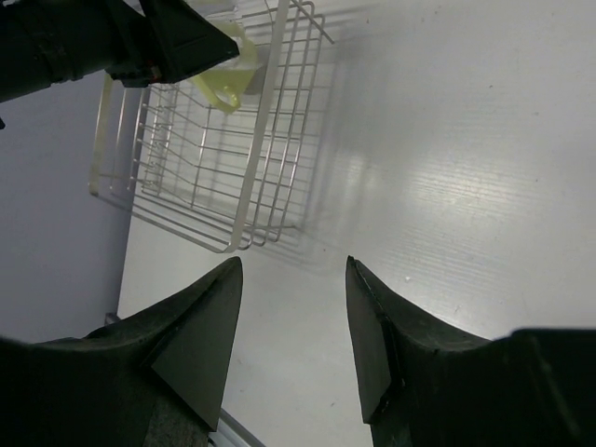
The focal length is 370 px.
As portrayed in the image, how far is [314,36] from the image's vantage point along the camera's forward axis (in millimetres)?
468

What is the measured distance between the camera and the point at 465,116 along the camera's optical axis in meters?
0.344

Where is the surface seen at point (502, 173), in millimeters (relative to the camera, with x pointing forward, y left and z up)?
(322, -175, 42)

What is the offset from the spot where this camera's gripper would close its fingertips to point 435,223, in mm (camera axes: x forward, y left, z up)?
(208, -133, 16)

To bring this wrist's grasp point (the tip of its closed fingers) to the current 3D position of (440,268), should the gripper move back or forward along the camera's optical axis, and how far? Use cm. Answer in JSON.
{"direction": "forward", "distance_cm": 20.3}

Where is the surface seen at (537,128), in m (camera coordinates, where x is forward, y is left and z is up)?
(0.306, -0.197, 0.078)

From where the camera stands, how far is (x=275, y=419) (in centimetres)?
47.7

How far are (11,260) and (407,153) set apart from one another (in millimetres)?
701

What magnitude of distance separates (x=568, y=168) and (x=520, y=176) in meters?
0.035

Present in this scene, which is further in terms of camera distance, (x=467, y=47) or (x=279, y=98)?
(x=279, y=98)

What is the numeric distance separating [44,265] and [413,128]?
0.707 m

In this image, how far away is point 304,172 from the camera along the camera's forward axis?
1.529 ft

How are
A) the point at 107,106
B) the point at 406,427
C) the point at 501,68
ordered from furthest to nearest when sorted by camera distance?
the point at 107,106
the point at 501,68
the point at 406,427

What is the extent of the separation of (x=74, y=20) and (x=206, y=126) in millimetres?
348

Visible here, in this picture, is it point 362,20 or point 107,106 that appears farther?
point 107,106

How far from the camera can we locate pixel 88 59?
0.274 m

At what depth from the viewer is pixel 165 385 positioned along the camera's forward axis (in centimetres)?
7.1

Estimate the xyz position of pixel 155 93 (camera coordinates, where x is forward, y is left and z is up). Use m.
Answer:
(0.714, 0.296, 0.251)

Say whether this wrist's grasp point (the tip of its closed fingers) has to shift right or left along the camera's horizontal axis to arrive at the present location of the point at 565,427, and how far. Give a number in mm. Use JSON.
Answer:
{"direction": "right", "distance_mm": 26}

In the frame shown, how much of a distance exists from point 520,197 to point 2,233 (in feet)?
2.561

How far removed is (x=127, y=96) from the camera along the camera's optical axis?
28.19 inches

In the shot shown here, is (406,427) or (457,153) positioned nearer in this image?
(406,427)

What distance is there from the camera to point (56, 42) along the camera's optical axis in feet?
0.838

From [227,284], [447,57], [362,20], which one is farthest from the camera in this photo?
[362,20]

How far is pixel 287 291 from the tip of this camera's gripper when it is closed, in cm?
33.4

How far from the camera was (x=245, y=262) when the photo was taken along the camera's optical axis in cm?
52.8

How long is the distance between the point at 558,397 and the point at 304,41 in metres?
0.514
